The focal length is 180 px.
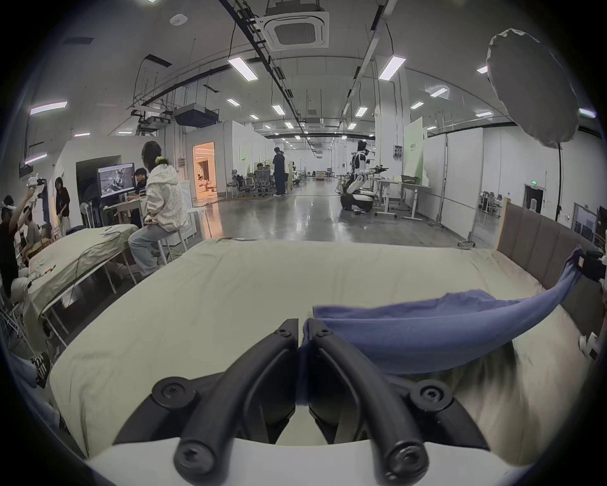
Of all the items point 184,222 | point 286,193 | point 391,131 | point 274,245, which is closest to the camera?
point 274,245

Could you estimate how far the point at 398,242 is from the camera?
7.244 ft

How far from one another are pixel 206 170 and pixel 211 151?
32.86 inches

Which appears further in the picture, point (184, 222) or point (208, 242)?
point (184, 222)

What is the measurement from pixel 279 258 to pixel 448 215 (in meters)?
3.308

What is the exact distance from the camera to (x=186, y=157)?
604.3 cm

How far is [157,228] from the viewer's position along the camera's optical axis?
1.074 metres

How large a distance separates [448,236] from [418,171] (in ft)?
4.850

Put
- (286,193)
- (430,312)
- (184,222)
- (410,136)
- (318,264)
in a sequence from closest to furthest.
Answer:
(430,312) < (318,264) < (184,222) < (410,136) < (286,193)

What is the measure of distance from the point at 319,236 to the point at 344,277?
1888 millimetres

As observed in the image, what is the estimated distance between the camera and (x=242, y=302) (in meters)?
0.490

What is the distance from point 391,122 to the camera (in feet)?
14.938

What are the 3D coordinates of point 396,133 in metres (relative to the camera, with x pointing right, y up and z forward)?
(3.032, 3.605, 4.635)

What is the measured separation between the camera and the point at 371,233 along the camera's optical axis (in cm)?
255.7

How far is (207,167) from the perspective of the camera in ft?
21.779

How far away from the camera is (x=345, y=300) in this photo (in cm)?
49.9

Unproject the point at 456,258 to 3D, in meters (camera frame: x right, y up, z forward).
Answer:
(0.810, -0.076, 0.722)

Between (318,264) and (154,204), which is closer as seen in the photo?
(318,264)

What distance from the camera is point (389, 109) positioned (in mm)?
4386

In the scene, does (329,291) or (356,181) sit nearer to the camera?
(329,291)

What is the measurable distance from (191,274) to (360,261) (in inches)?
27.52

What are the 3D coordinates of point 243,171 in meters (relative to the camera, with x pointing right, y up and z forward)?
(-2.486, 2.979, 6.769)

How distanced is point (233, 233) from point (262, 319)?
252.7 cm
